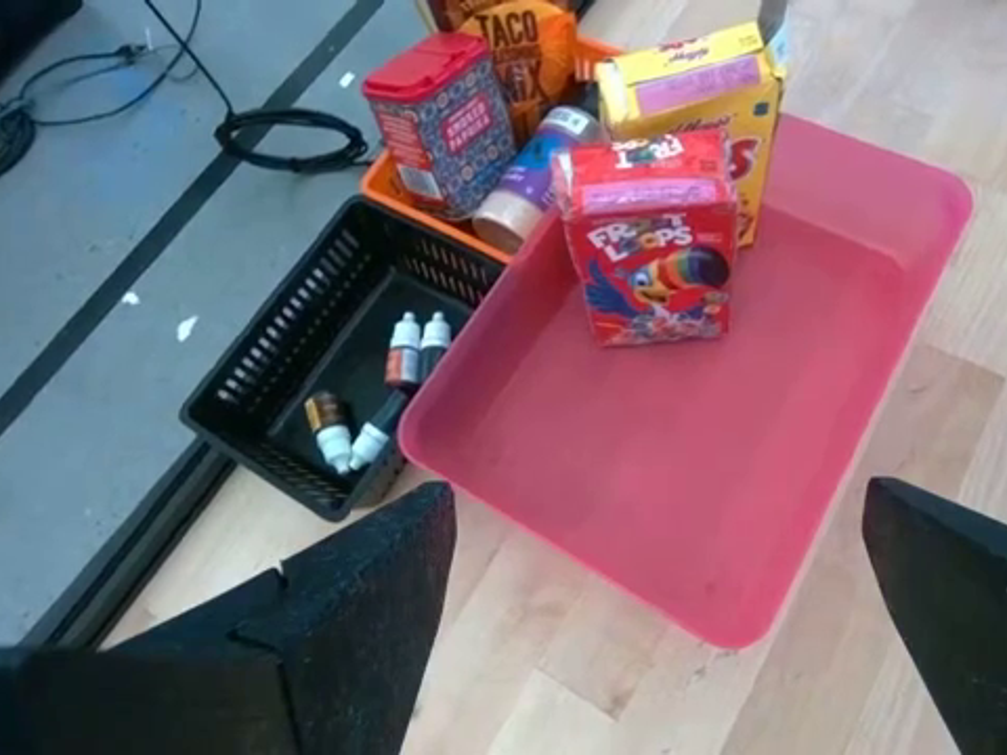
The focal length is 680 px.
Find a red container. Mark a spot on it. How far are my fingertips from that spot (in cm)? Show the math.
Where the fingertips would meet: at (653, 503), depth: about 11.0 cm
Red container: at (433, 91), depth: about 34.5 cm
Forward = object depth - fingertip depth = 34.5 - 11.0 = 23.5 cm
Right of the fingertips: about -9.1 cm
Down from the fingertips: about -16.9 cm
Total distance = sqrt(forward^2 + right^2 + down^2) = sqrt(23.5^2 + (-9.1)^2 + (-16.9)^2) = 30.3 cm
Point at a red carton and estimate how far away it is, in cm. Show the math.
Location: (649, 200)
Edge pixels: (571, 251), (735, 229)
Size in pixels = sqrt((735 - 571)^2 + (251 - 229)^2) = 165 px
Physical size: about 7.1 cm
Distance = focal length * physical size / size in pixels = 680 * 7.1 / 165 = 29.3 cm
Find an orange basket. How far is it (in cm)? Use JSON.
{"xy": [382, 189], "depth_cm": 38.7}
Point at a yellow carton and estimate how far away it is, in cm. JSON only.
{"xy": [691, 84], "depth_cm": 29.1}
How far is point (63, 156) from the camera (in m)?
1.659
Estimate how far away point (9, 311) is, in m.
1.506
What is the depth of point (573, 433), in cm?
37.3
